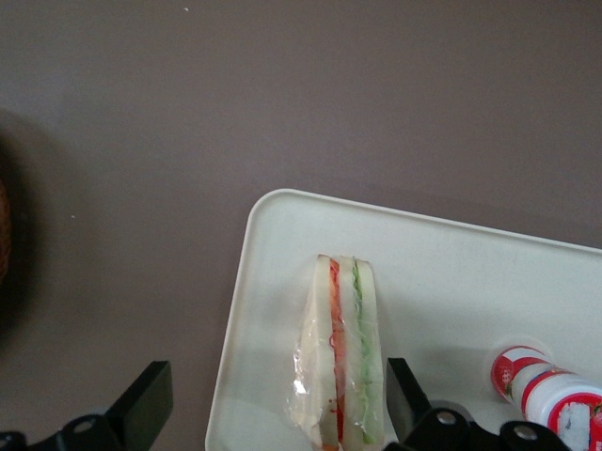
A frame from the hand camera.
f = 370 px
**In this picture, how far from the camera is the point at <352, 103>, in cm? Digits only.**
32.2

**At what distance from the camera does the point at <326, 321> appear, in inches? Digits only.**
10.6

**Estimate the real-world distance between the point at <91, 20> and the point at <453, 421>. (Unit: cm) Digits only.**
42.6

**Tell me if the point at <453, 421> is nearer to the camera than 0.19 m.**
Yes.

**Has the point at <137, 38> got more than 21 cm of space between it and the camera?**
Yes.

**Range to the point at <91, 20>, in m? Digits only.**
0.343

